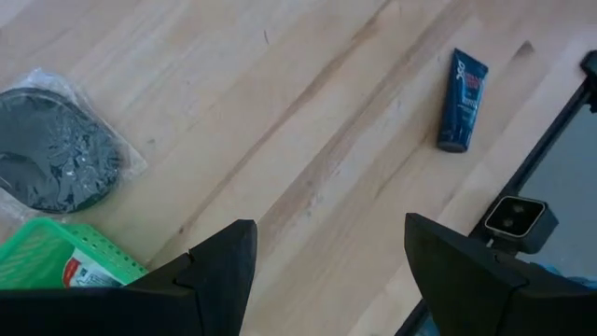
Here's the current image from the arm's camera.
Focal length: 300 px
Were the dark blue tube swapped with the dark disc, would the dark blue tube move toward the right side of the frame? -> no
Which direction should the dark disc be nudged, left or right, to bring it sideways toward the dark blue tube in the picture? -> right
